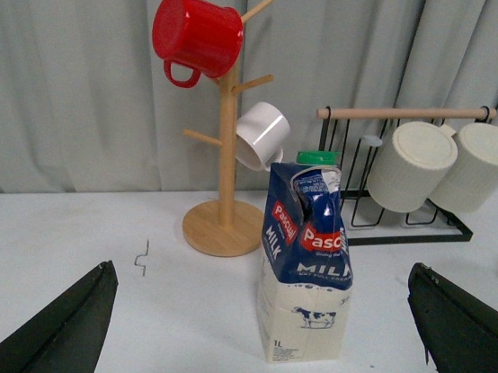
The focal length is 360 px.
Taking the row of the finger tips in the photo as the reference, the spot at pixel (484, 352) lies below it.
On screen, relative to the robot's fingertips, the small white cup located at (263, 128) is higher.
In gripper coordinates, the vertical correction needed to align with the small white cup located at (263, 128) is 9.2 cm down.
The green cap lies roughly 19.9 cm from the fingertips.
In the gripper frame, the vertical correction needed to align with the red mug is 2.8 cm up.
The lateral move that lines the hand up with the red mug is 3.2 cm to the left.
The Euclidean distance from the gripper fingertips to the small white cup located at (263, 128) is 37.3 cm.
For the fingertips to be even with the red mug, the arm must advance 28.6 cm.
